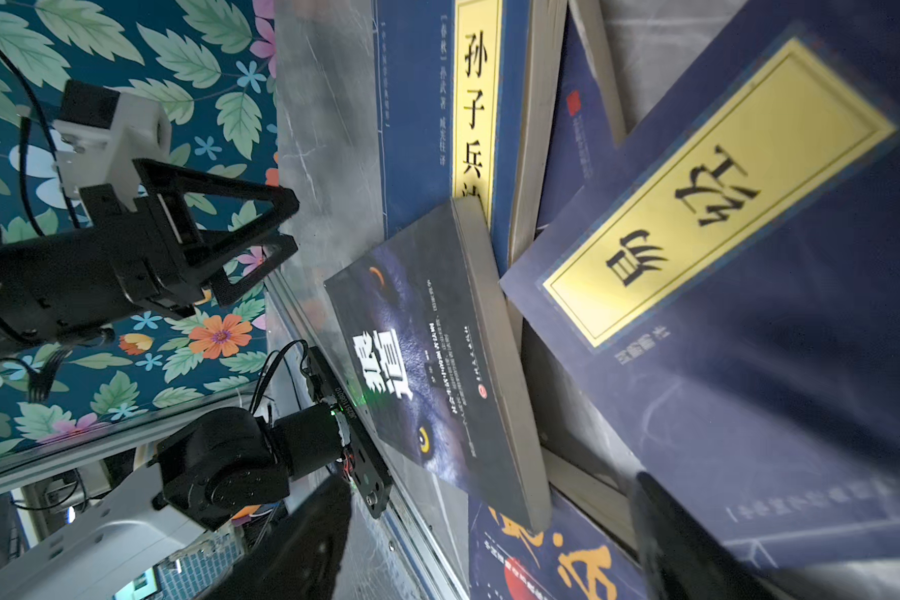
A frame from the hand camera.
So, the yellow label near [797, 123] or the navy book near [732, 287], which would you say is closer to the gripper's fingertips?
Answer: navy book
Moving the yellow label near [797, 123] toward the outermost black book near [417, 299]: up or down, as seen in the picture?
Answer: down
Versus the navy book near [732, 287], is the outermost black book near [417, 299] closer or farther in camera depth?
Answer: farther
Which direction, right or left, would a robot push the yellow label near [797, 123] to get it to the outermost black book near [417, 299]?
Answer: left
